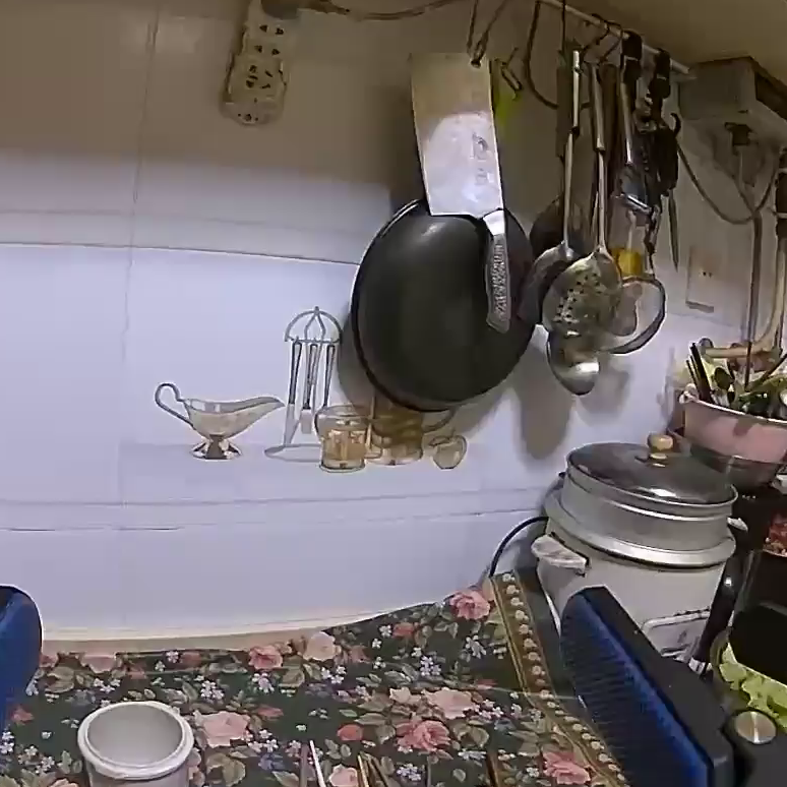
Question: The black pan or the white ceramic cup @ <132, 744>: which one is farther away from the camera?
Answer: The black pan

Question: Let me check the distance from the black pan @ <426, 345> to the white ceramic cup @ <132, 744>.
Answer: About 0.470 m

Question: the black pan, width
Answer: About 0.147 m

